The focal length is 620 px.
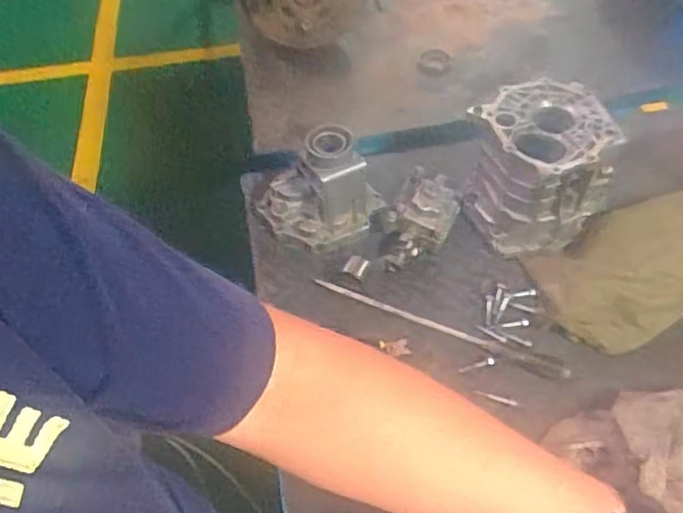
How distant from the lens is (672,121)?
1050 mm

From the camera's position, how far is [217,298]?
0.316 m

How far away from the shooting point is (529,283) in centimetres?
91.1

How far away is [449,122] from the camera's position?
111.7 centimetres

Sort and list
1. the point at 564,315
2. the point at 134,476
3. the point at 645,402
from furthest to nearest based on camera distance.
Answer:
the point at 564,315, the point at 645,402, the point at 134,476

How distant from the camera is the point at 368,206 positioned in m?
0.988

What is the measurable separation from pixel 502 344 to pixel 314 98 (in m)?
0.608

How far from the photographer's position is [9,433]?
25.7 cm

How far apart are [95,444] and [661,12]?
1.199 meters

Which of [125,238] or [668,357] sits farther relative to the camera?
[668,357]

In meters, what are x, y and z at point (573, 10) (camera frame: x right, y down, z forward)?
(0.452, -0.480, 1.230)

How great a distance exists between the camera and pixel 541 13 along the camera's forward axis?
124.7 cm

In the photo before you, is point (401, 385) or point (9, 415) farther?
point (401, 385)

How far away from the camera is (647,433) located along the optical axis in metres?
0.728

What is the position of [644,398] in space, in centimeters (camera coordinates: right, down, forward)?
(37.7, 17.6, 78.1)

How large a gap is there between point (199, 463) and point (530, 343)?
0.497 m

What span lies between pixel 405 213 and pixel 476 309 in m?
0.178

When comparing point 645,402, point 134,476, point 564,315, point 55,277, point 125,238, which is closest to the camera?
point 55,277

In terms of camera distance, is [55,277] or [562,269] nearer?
[55,277]

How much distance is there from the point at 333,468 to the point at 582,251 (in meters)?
0.659

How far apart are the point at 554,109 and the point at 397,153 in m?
0.279

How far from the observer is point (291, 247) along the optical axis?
3.165ft

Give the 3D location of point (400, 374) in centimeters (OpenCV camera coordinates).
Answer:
(3.4, 6.7, 35.3)
